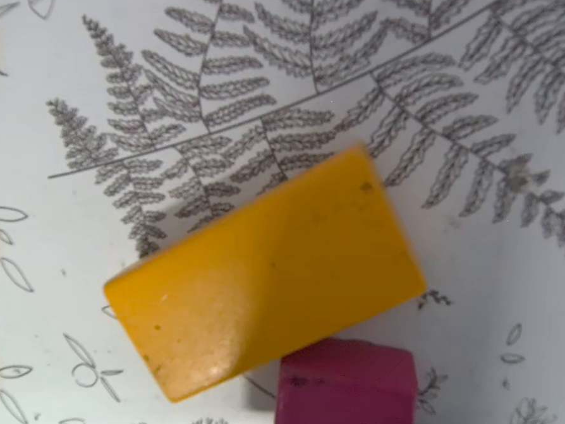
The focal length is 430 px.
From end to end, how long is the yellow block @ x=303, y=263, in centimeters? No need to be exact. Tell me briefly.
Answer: The estimate for the length of the yellow block @ x=303, y=263 is 6 centimeters.
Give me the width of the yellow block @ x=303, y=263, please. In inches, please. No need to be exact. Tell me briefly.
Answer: From the image, the width of the yellow block @ x=303, y=263 is estimated at 1 inch.
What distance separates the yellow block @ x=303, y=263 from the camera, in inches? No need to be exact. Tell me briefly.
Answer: The range from the camera to the yellow block @ x=303, y=263 is 3 inches.
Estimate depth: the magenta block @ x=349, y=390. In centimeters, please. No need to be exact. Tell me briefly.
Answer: The magenta block @ x=349, y=390 sits 9 centimeters from the camera.
